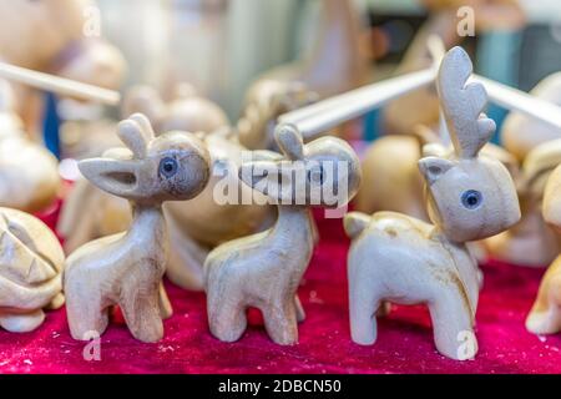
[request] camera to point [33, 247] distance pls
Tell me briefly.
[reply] 36.3 centimetres or so.
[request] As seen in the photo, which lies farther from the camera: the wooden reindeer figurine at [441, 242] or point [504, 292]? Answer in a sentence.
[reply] The more distant is point [504, 292].
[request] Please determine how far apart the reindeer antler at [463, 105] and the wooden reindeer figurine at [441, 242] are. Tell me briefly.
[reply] Around 4.9 centimetres.
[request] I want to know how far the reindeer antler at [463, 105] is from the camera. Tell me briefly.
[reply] About 33.8 centimetres from the camera.
